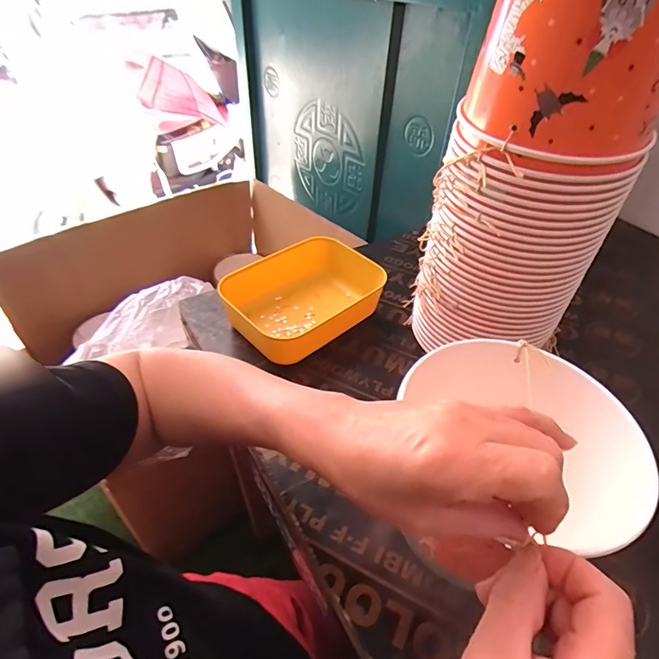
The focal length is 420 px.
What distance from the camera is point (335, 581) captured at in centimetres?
33.3

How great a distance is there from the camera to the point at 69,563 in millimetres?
227

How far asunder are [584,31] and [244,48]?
3.382 ft

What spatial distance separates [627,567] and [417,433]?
11.24 inches

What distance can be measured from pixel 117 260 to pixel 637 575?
111.4cm

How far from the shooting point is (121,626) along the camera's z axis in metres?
0.241

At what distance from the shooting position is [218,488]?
3.127ft

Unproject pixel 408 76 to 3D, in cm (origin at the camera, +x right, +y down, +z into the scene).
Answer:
(14.3, -45.9, 75.9)

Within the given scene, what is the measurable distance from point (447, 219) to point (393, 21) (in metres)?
0.520

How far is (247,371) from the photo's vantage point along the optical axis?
12.46 inches

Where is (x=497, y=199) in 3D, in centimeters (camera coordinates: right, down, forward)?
(14.6, -11.3, 36.5)

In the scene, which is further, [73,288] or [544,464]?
[73,288]

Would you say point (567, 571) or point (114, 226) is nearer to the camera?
point (567, 571)

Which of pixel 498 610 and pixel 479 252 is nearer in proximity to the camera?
pixel 498 610

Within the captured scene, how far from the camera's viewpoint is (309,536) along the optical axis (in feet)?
1.181

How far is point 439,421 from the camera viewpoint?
0.659ft

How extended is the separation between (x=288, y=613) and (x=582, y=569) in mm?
431

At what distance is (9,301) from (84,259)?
21.2cm

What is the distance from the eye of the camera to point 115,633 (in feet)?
0.783

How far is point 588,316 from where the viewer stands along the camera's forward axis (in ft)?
1.898

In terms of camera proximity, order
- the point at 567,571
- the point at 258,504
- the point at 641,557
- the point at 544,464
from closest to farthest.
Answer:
the point at 544,464
the point at 567,571
the point at 641,557
the point at 258,504

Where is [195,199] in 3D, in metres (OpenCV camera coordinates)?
(-0.355, -0.344, 1.107)

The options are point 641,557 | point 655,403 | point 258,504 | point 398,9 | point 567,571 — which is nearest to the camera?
point 567,571
